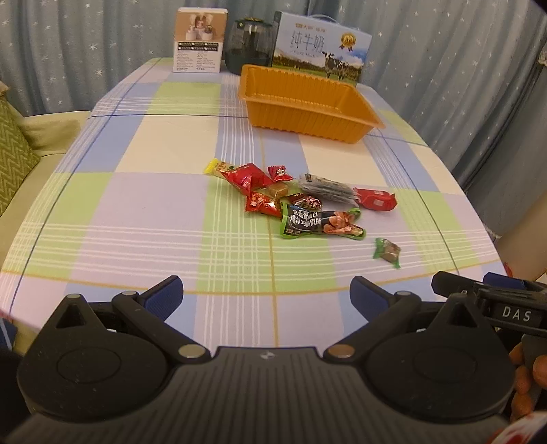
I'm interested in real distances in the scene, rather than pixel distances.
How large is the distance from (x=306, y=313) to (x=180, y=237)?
0.159 metres

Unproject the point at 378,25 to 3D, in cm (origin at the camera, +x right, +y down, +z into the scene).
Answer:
(40.5, -69.6, 66.6)

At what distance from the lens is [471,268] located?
31.4 centimetres

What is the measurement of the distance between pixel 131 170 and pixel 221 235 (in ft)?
0.572

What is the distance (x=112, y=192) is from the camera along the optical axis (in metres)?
0.296

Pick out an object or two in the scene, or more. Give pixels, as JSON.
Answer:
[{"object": "pale yellow-green sofa", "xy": [51, 126]}]

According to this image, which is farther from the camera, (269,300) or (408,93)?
(408,93)

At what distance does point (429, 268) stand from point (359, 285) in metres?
0.263

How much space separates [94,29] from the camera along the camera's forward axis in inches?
22.18

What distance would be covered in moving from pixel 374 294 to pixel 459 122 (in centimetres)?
136.0

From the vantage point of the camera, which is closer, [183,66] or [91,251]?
[91,251]

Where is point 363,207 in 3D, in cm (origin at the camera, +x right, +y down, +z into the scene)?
(14.3, -1.4, 35.9)

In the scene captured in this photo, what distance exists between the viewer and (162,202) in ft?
0.992

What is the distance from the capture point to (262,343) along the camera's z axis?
215 millimetres

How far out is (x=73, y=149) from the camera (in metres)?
0.336

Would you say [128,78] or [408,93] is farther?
[408,93]

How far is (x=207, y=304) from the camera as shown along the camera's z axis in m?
0.231

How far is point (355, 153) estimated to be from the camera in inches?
17.97
